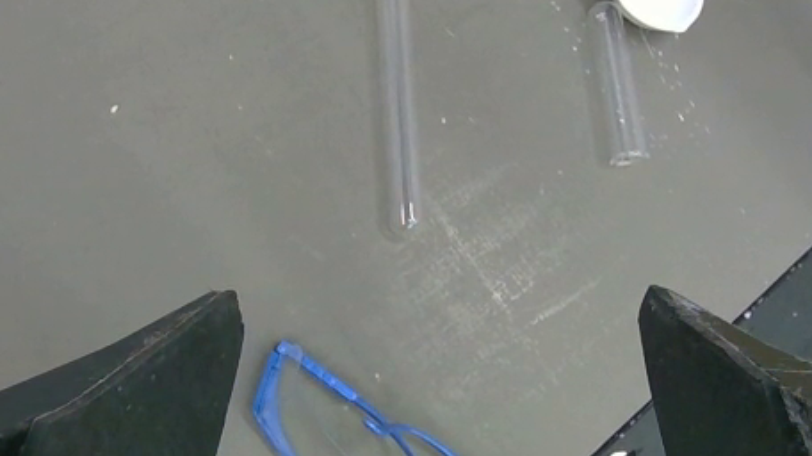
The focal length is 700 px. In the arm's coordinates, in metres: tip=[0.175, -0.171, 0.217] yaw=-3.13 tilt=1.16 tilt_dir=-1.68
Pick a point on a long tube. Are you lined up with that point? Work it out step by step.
Long tube: pixel (394, 29)
Spot straight below the gripper: (333, 365)
Gap right in the picture ~ 0.027 m
Gap up in the picture ~ 0.185 m
Picture right, in the arm's axes = (cos(yaw), sin(yaw)) = (cos(-3.13), sin(-3.13)) = (-1.000, -0.012)
Picture up, in the arm's axes = (-sin(yaw), cos(yaw)) = (0.012, -1.000)
Move = gap right * picture right + gap up * picture up = 0.027 * (-1.000, -0.012) + 0.185 * (0.012, -1.000) = (-0.025, -0.185) m
Goal = tip + move = (0.175, -0.171) + (-0.025, -0.185) = (0.150, -0.356) m
Length of the move = sqrt((-0.025)**2 + (-0.185)**2) = 0.187 m
Lined up (within 0.02 m)? 0.187 >= 0.02, so no
